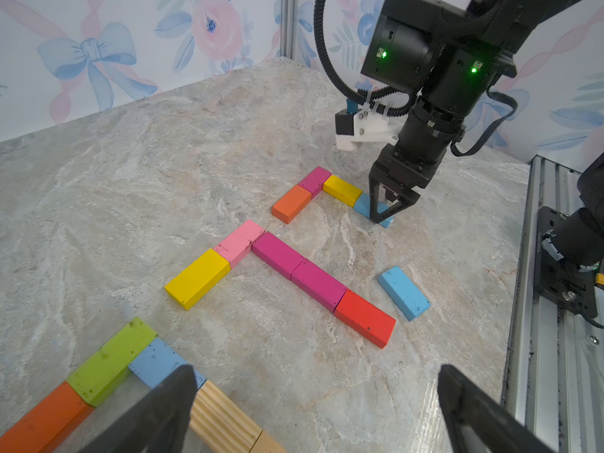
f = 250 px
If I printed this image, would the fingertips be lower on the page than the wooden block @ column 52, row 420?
No.
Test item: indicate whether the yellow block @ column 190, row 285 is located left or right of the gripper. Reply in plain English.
To grasp the yellow block @ column 190, row 285, the jaws have to slide left.
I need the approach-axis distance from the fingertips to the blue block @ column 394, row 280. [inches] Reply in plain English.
The fingertips would come level with the blue block @ column 394, row 280 after a forward move of 7.1 in.
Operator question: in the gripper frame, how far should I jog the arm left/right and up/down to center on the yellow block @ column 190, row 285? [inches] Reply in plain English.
In the tool frame, pointing the fingers straight at the yellow block @ column 190, row 285 calls for a shift of 5.2 in to the left and 3.1 in down.
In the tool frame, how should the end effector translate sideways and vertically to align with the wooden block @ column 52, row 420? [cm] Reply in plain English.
Aligning the claw with the wooden block @ column 52, row 420 in the gripper's own frame takes 19.5 cm to the left and 11.3 cm down.
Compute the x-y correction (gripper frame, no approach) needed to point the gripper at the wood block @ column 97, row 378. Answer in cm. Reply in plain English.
The in-plane displacement from the gripper axis to the wood block @ column 97, row 378 amounts to 17.8 cm to the left and 10.4 cm down.
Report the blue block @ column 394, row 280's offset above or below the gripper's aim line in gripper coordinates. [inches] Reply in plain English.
For the arm to point straight at the blue block @ column 394, row 280, its up/down shift in the tool frame is 3.9 in down.
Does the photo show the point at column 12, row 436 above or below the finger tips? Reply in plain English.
In the photo, the point at column 12, row 436 is below the finger tips.
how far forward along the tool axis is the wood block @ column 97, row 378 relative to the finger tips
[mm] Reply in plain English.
The forward distance from the fingertips along the gripper's axis to the wood block @ column 97, row 378 is 70 mm.
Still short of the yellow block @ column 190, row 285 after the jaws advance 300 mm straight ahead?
no
